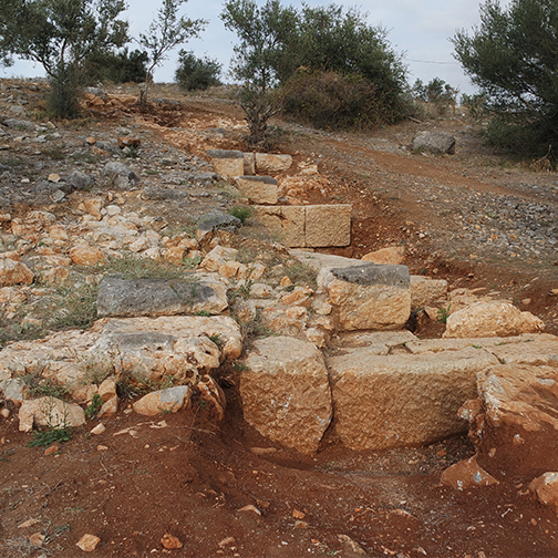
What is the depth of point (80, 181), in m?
6.832
